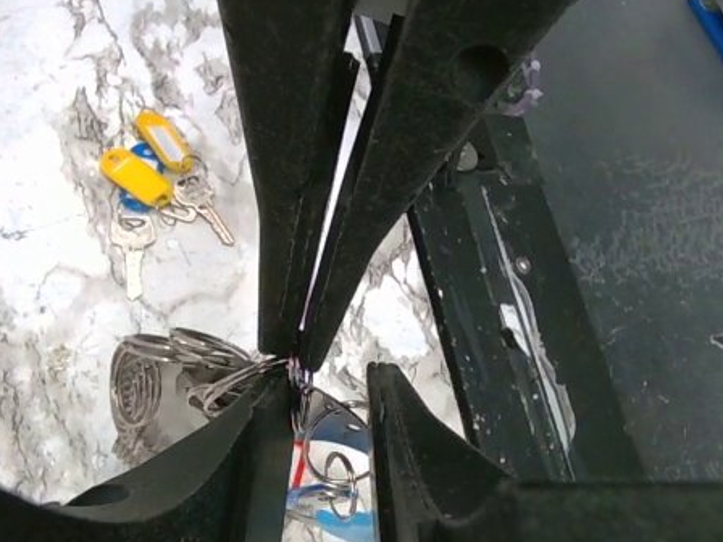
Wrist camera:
1. To get the yellow tag at pixel x=157, y=129 out of the picture by the shortest sideways route, do I slide it left or right?
Left
2. Which side of the image centre has room free of the silver key at pixel x=133, y=233, left or right?
Right
3. Would telling the robot to swing its gripper leftward in the camera frame send it toward it or away from it, with respect to the yellow tag at pixel x=157, y=129?
Toward it
